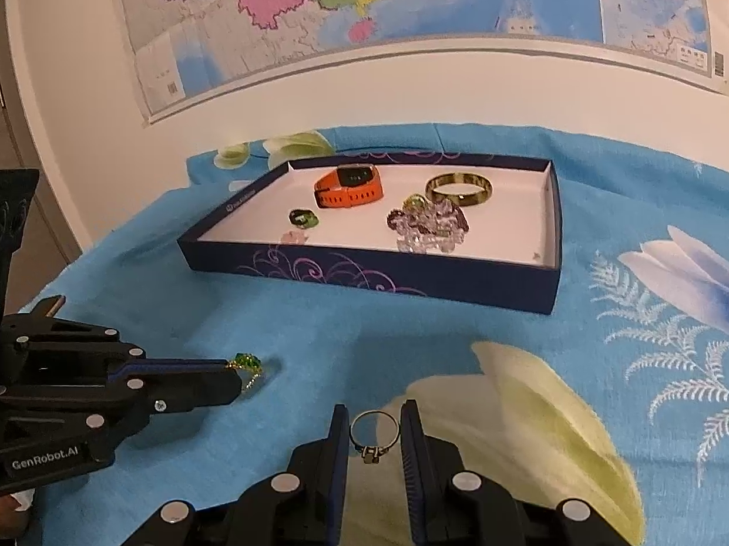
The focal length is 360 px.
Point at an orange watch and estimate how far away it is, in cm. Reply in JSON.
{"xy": [339, 194], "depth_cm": 31.2}
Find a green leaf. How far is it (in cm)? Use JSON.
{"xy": [231, 157], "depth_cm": 50.8}
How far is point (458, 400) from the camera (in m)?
0.16
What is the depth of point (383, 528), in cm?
11.9
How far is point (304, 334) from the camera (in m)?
0.21
